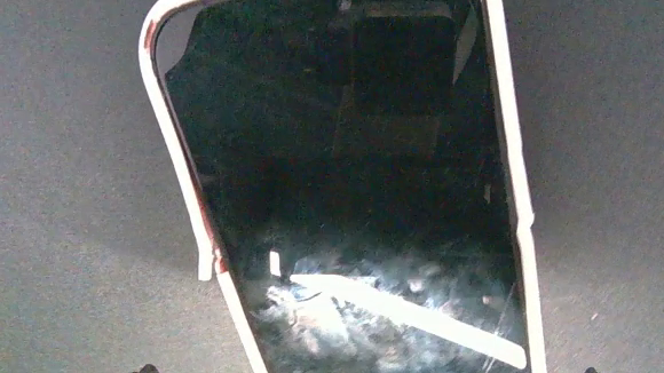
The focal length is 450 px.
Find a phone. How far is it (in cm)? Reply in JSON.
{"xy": [334, 103], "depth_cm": 9.8}
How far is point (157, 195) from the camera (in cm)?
11.7
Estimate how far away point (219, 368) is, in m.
0.14
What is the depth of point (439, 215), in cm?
10.6
